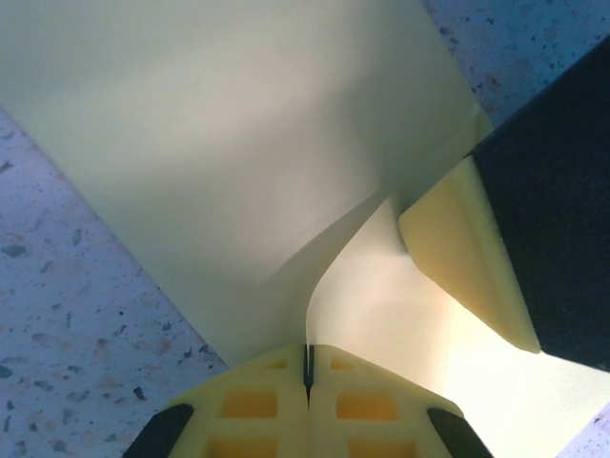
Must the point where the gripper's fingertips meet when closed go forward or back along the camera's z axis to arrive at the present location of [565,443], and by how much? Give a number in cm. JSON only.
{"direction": "forward", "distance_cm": 2.4}

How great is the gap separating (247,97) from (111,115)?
0.031 meters

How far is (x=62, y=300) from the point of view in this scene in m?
0.082

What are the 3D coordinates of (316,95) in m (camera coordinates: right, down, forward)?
(0.003, -0.033, 0.092)

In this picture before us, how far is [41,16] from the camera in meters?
0.078

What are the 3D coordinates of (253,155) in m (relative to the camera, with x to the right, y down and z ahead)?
(-0.012, -0.018, 0.089)

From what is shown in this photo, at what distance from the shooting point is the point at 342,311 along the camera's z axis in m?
0.097

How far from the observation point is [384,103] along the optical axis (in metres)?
0.096

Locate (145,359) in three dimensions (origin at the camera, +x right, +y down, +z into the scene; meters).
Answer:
(-0.038, 0.031, 0.087)

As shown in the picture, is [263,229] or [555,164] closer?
[555,164]

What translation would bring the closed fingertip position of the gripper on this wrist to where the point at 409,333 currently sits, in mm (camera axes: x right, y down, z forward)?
(28, -5, 9)

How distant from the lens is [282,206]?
9.2 cm

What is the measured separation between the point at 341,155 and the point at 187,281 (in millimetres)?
49

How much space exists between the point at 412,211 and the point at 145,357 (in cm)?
7.1

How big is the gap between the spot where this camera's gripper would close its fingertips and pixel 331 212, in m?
0.039

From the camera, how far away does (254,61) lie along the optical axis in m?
0.088

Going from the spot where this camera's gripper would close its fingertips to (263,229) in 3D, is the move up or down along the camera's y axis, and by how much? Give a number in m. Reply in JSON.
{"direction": "up", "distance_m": 0.034}

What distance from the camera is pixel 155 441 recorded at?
0.052 m

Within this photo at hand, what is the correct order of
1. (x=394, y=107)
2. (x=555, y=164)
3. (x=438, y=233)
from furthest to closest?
(x=394, y=107), (x=438, y=233), (x=555, y=164)

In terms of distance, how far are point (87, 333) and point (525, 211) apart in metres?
0.091

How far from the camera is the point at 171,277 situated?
87mm

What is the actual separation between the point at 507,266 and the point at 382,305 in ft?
0.144

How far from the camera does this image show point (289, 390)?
6.7cm

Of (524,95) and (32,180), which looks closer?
(32,180)

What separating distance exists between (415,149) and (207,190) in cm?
5.5

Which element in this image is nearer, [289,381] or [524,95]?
[289,381]

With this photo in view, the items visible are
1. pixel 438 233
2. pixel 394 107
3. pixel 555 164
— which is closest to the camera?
pixel 555 164
